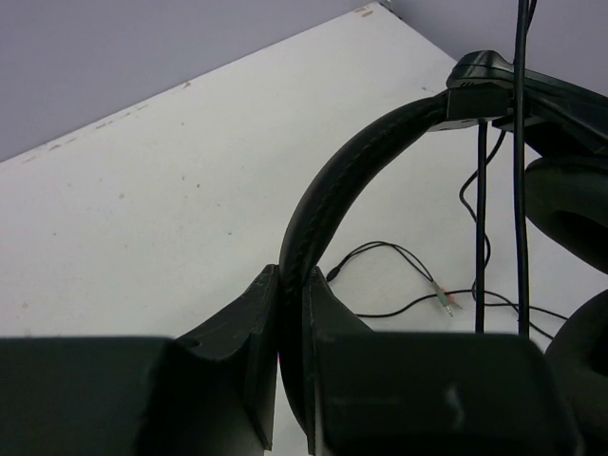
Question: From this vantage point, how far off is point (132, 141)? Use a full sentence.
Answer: Along the camera's viewing axis, point (132, 141) is 57.4 centimeters out.

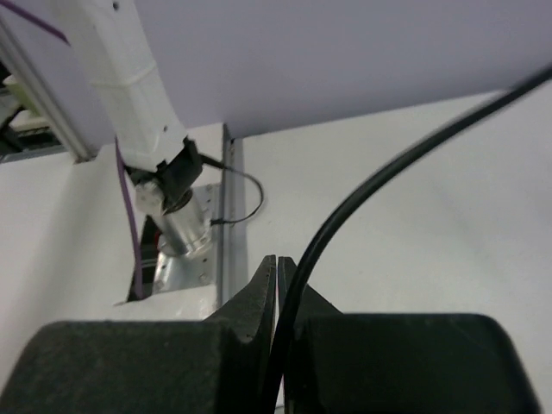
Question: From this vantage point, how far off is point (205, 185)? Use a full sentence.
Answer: Along the camera's viewing axis, point (205, 185) is 57.3 centimeters out.

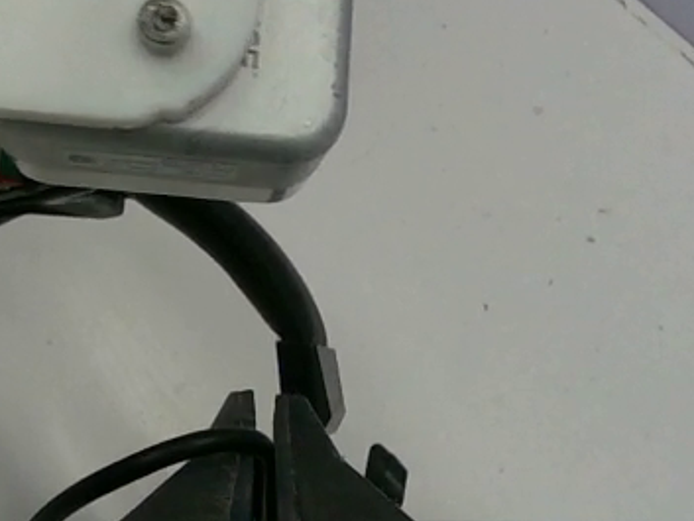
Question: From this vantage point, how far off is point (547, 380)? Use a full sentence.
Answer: Along the camera's viewing axis, point (547, 380) is 47.0 centimeters out.

